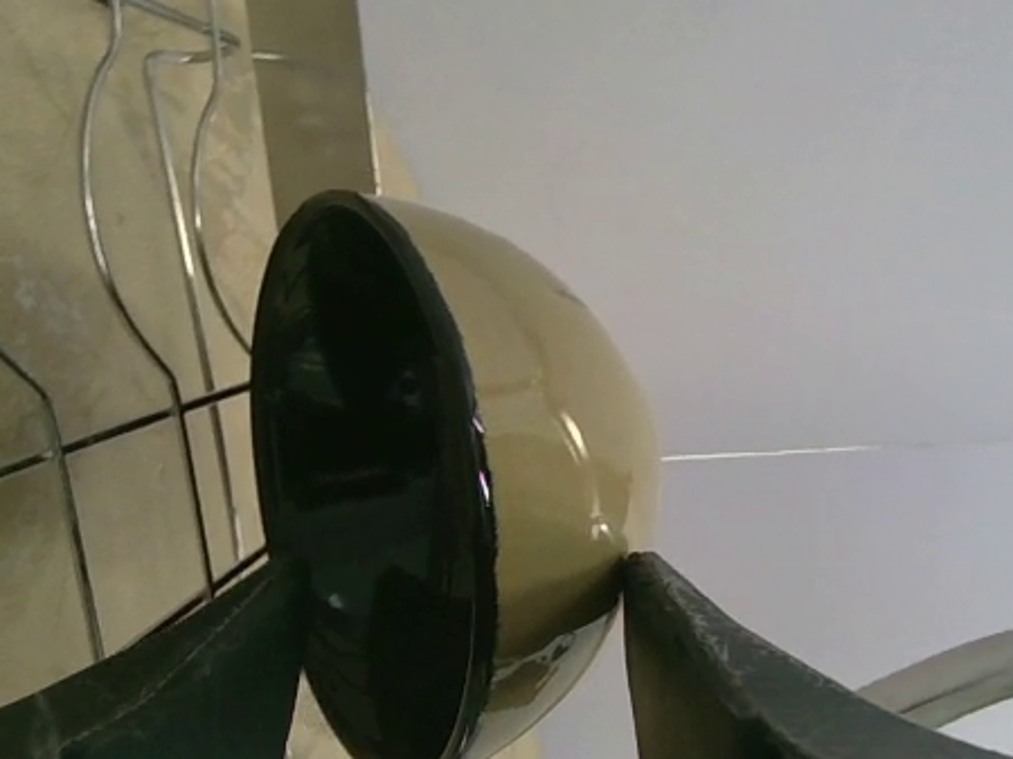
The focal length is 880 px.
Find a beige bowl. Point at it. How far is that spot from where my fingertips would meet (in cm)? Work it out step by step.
Where the fingertips would meet: pixel (464, 572), depth ≈ 14.8 cm
Beige bowl: pixel (453, 433), depth ≈ 11.6 cm
Forward = object depth - fingertip depth = 11.6 - 14.8 = -3.2 cm
Right of the fingertips ≈ 0.0 cm
Down from the fingertips ≈ -2.4 cm
Distance = √(forward² + right² + down²) = √((-3.2)² + 0.0² + (-2.4)²) = 4.0 cm
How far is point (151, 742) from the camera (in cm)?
8.1
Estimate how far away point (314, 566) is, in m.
0.18
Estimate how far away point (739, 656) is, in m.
0.10
